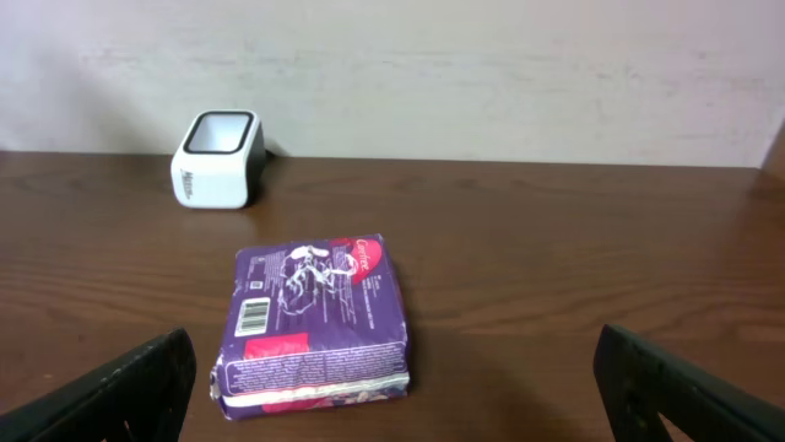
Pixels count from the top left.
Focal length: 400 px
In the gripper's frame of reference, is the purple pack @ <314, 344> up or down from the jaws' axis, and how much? Down 8.7 cm.
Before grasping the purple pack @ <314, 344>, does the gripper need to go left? Yes.
